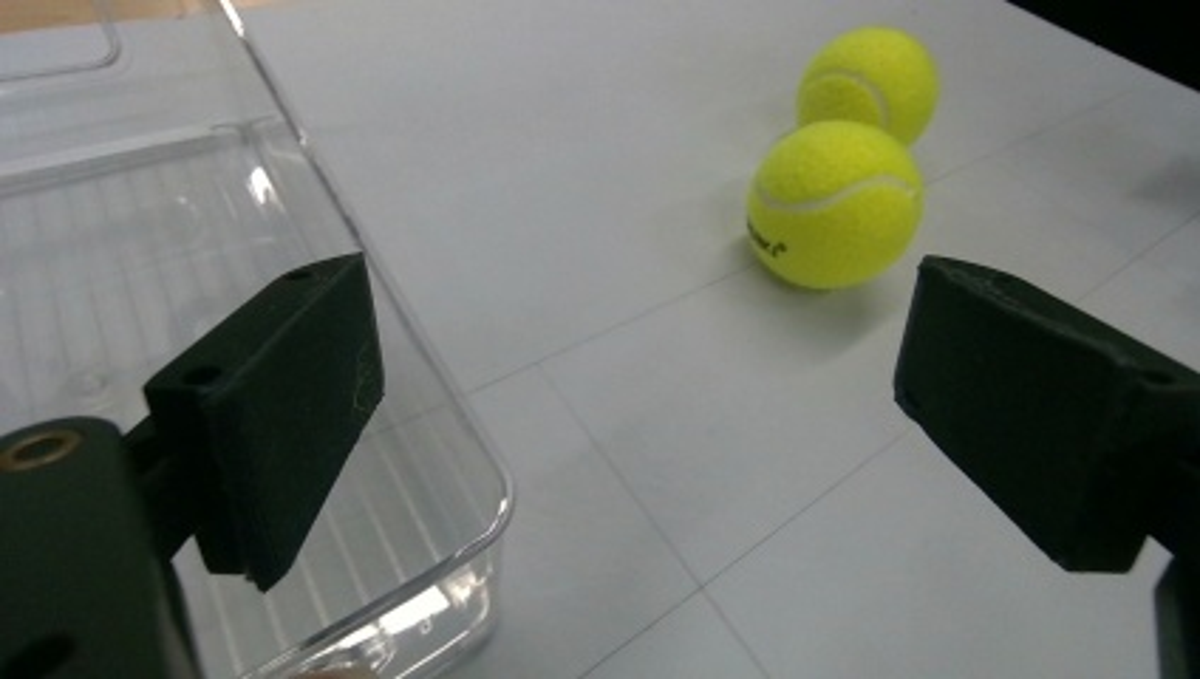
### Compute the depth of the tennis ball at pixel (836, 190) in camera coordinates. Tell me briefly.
About 0.218 m.

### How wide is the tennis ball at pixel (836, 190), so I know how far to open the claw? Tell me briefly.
0.062 m or so.

